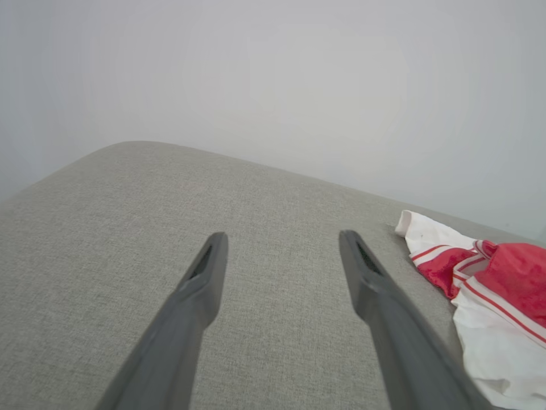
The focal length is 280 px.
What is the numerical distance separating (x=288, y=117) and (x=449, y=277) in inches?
18.06

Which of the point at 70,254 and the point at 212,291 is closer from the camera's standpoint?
the point at 212,291

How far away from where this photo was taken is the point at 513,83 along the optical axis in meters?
0.535

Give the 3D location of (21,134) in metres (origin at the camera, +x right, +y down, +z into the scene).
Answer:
(-0.630, -0.176, 0.702)

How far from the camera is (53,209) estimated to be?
12.06 inches

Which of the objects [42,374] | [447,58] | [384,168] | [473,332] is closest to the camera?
[42,374]

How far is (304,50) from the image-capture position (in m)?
0.553

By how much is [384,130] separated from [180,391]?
0.650 m

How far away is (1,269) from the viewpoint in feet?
0.765

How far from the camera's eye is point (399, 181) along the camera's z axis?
0.674 metres

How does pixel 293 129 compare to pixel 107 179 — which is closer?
pixel 107 179

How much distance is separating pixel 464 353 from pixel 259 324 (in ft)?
0.584

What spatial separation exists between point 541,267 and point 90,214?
0.460 m

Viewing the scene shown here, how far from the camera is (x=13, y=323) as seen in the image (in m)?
0.199

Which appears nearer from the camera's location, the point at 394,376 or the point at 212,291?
the point at 394,376

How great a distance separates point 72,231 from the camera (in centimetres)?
28.1

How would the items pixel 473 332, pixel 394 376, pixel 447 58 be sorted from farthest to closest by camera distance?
pixel 447 58 → pixel 473 332 → pixel 394 376

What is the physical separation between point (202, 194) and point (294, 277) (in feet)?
0.562

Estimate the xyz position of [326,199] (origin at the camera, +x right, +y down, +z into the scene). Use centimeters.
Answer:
(8.2, -0.8, 42.7)

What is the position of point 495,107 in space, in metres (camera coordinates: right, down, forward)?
(0.476, -0.208, 0.563)

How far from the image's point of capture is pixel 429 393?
0.052m

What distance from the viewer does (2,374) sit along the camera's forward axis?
0.175 metres

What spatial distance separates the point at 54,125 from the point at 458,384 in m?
0.907
